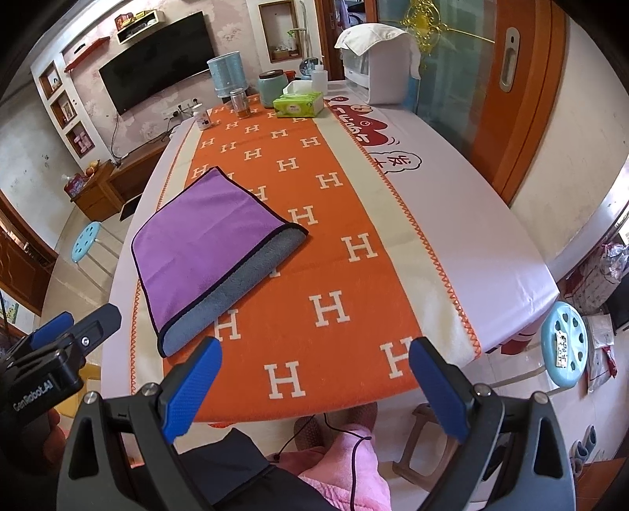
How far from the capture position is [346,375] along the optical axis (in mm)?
273

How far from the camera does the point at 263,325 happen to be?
12.54 inches

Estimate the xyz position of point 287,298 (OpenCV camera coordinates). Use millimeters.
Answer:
(-40, 39, 336)

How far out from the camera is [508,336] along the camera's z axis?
26.6cm

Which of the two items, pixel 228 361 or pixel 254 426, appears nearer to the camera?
pixel 228 361

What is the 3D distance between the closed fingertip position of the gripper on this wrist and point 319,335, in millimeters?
180

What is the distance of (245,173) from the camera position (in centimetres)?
50.9

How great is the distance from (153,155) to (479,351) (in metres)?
2.524

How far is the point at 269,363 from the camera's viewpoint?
290 mm

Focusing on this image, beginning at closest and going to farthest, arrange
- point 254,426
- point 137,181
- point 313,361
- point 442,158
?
point 313,361
point 442,158
point 254,426
point 137,181

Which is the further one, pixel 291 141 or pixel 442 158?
pixel 291 141

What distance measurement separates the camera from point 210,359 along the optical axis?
10.2 cm

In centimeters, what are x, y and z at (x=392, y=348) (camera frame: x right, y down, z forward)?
(9.8, 9.9, 28.3)

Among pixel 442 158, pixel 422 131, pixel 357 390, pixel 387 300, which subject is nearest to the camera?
pixel 357 390

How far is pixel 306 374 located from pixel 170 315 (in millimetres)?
236

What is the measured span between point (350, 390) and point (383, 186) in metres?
0.365

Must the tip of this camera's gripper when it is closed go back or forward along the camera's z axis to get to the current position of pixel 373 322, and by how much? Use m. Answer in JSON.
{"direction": "forward", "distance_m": 0.175}

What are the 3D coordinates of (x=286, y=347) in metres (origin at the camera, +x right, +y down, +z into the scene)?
(-0.038, 0.100, 0.300)

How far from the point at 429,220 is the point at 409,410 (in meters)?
0.841

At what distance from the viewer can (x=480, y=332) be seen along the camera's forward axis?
0.896 ft

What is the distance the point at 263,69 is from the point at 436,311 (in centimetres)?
231.4

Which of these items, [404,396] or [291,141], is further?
[404,396]

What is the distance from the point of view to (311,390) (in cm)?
26.8

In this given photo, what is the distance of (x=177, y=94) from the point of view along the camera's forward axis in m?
1.530

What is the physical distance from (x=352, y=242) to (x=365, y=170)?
197 millimetres

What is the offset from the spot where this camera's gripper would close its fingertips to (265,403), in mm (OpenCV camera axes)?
(-64, 129, 135)

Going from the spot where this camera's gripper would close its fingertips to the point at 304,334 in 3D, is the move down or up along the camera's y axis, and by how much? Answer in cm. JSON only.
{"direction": "down", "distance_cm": 4.7}
